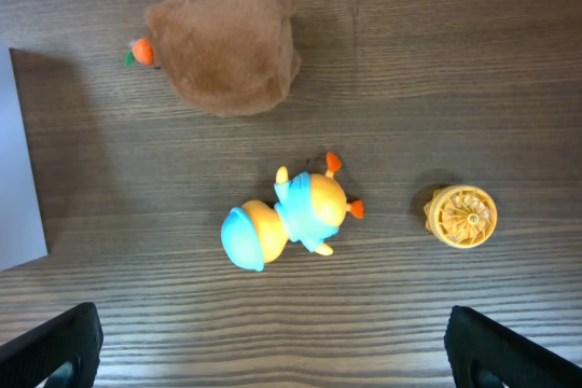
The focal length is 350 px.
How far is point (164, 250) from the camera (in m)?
0.313
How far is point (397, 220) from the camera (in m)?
0.304
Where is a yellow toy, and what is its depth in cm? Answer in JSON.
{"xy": [459, 209], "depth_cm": 27.7}
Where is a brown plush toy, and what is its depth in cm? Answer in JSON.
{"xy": [227, 57], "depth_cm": 21.6}
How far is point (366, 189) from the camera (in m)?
0.303
